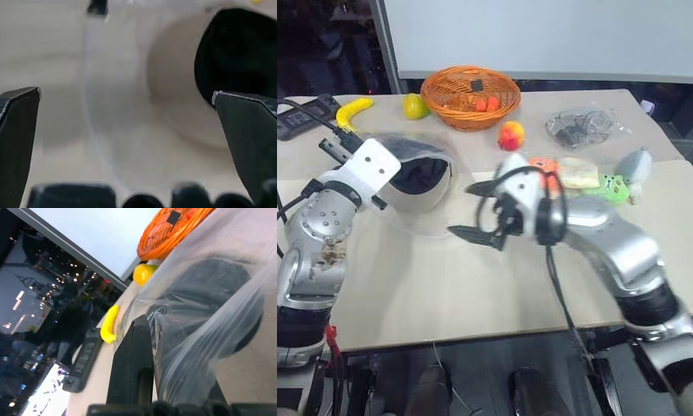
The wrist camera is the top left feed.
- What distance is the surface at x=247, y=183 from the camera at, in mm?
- About 89 millimeters
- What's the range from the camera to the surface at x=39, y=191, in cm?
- About 5.2 centimeters
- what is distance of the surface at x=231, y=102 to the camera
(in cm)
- About 9.7 centimeters
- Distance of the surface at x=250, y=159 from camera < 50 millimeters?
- No
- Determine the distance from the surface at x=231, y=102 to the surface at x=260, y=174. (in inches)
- About 1.0 inches
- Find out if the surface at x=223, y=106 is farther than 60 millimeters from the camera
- Yes
